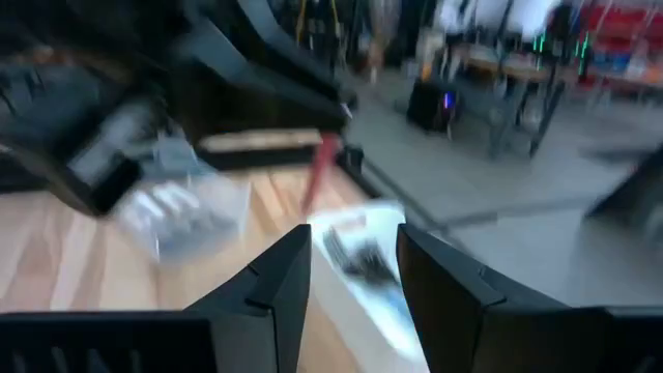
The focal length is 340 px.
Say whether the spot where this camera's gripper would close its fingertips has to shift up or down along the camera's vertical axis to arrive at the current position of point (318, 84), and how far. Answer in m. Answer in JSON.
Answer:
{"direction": "up", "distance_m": 0.066}

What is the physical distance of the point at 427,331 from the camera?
3.27 inches

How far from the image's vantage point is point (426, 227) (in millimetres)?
2039

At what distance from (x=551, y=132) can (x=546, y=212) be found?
217.7 centimetres

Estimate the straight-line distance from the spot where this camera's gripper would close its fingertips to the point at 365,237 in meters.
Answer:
0.35

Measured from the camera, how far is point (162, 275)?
396 mm

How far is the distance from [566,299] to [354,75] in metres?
4.23

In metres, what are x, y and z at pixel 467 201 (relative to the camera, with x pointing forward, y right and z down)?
(2.397, 0.988, 0.126)

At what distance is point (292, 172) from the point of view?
66.3cm

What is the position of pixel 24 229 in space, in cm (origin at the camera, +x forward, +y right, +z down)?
(43.2, -39.5, 5.9)

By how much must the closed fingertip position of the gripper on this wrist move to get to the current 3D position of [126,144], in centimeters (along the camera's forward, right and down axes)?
(3.0, -9.5, -3.5)

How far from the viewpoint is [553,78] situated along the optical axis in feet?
9.76

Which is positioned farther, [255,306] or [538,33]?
[538,33]

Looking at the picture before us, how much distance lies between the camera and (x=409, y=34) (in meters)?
4.91

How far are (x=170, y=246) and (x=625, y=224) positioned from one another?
3017 millimetres

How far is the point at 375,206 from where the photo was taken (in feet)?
1.44

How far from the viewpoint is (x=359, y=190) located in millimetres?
632

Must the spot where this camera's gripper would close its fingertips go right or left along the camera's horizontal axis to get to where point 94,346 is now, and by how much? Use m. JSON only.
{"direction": "left", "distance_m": 0.035}

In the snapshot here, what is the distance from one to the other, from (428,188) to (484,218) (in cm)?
44.5

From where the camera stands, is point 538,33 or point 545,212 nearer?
point 545,212

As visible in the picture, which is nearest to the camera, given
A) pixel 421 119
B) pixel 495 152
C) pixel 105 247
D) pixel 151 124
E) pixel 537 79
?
pixel 151 124

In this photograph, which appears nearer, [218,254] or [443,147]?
[218,254]

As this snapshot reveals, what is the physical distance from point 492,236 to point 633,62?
4.33 metres

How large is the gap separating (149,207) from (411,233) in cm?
48.2

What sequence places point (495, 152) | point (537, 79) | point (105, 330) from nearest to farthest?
point (105, 330) < point (537, 79) < point (495, 152)

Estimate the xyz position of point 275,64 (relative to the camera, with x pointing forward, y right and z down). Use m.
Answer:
(0.168, -0.027, -0.059)

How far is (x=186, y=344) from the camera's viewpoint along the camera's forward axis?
0.04m
